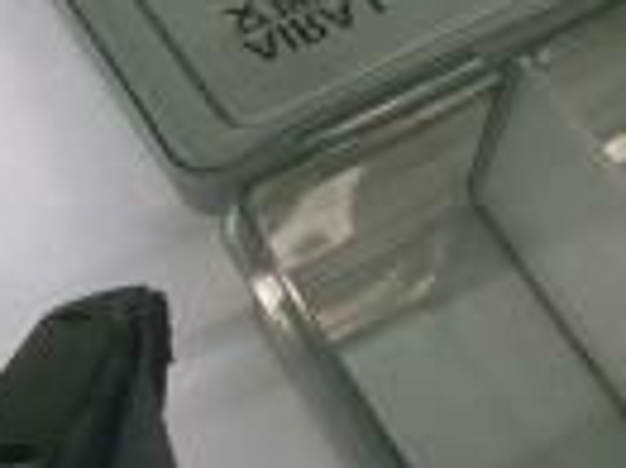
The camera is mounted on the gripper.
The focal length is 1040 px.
The depth of the surface at x=365, y=217 is 190 mm.
The surface at x=456, y=341 lies at roughly 181 mm from the camera.
Looking at the surface at x=183, y=322 and the surface at x=308, y=136, the camera sits closer to the surface at x=308, y=136.
The surface at x=183, y=322 and the surface at x=365, y=217 sit about 38 mm from each other.
The surface at x=599, y=427 has a depth from the camera of 175 mm.
The estimated distance from the surface at x=456, y=341 to the surface at x=308, y=136 is 50 mm.
Looking through the camera, the surface at x=246, y=288 is about 185 mm away.
